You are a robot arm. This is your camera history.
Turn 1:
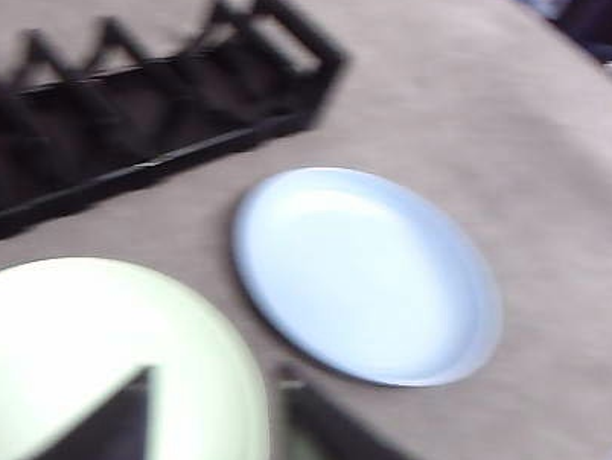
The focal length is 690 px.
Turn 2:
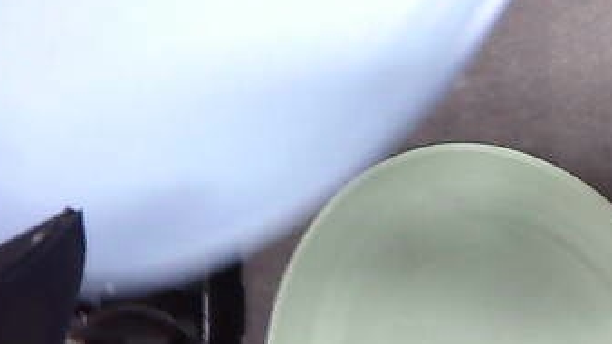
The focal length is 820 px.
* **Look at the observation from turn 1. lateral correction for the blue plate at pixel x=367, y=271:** right
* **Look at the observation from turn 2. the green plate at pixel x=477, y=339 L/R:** right
